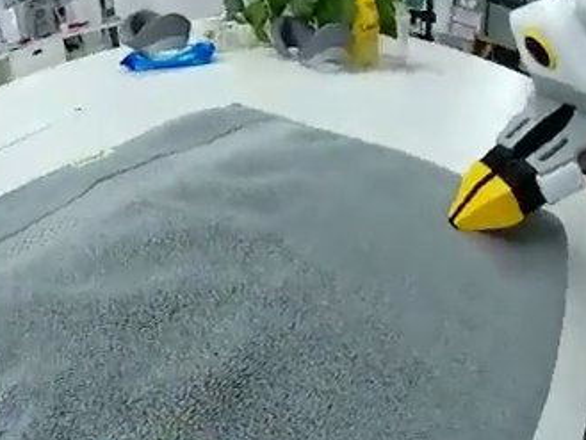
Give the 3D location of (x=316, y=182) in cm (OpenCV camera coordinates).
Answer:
(1.7, -2.7, 27.0)

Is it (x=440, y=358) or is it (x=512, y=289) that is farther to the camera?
(x=512, y=289)

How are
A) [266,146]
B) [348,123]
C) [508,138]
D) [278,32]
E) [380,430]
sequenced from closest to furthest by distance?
1. [380,430]
2. [508,138]
3. [266,146]
4. [348,123]
5. [278,32]

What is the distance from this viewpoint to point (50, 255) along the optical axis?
0.611 ft

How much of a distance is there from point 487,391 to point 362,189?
16.2 centimetres

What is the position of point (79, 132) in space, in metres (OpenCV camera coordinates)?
(-0.227, -0.106, 0.361)

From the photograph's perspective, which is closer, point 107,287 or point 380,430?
point 380,430

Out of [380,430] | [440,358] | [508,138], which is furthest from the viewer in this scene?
[508,138]

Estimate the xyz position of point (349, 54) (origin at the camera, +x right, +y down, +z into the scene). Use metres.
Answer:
(0.119, -0.319, 0.671)

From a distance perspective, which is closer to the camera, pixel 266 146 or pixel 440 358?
pixel 440 358

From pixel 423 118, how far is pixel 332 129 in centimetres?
15.3

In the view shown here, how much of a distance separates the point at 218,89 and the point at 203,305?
38.8 cm

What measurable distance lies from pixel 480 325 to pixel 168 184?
0.707 ft

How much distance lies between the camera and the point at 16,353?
12.9 cm

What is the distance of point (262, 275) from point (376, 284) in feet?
0.192

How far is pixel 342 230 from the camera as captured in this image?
0.224 meters

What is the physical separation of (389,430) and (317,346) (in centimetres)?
4.7

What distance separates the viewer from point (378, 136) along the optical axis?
14.62 inches

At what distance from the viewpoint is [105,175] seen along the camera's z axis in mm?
268

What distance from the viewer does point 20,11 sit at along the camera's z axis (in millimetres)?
2306

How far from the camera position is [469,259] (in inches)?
8.56

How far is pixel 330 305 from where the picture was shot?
6.84 inches

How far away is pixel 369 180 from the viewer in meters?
0.281
